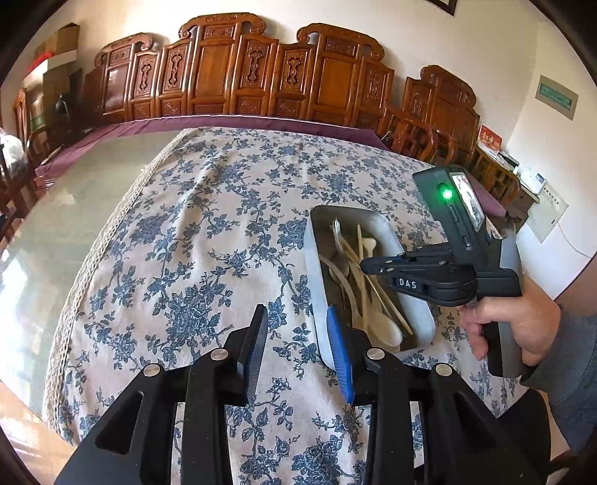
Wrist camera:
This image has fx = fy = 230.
### Tell me which of the blue-flowered tablecloth seen at column 209, row 239 and the spot at pixel column 431, row 80 sits nearer to the lens. Return JSON.
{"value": "blue-flowered tablecloth seen at column 209, row 239"}

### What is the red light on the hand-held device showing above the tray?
The light is green, not red.

### Which one is more distant from the lens: the spot at pixel column 480, row 244 or the spot at pixel column 359, row 396? Return JSON.
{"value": "spot at pixel column 480, row 244"}

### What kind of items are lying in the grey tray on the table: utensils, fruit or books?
Utensils

### So how far away from us is the spot at pixel column 414, row 383 in this picture? (in cm) Roughly is fine. Return JSON.
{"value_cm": 6}

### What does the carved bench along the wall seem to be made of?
It seems to be made of wood.

### How far is the spot at pixel column 392, row 368 from me, looking through this camera? (in cm) Roughly is fine. Return JSON.
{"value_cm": 7}

